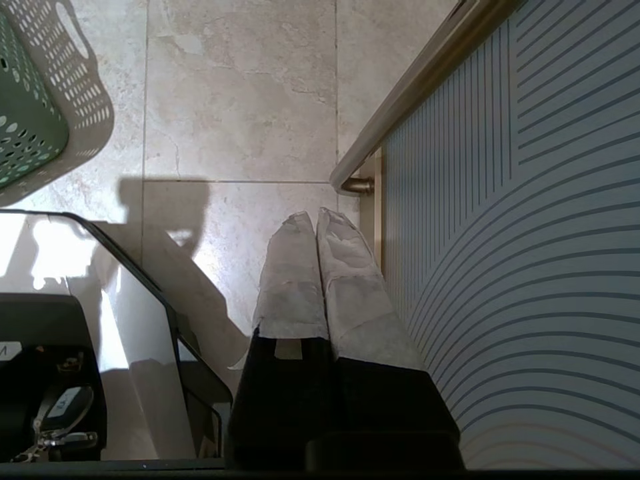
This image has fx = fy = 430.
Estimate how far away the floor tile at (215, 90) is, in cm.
73.8
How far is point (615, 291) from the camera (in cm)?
21.6
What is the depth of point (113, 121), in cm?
72.6
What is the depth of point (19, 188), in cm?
71.2
